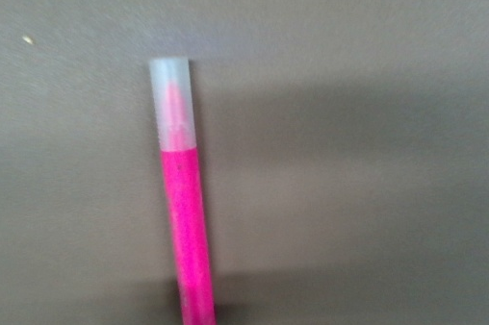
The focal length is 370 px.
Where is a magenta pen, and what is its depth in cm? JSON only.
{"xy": [170, 76], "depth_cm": 14.4}
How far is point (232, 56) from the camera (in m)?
0.146
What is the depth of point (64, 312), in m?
0.188
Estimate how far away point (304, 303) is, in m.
0.182
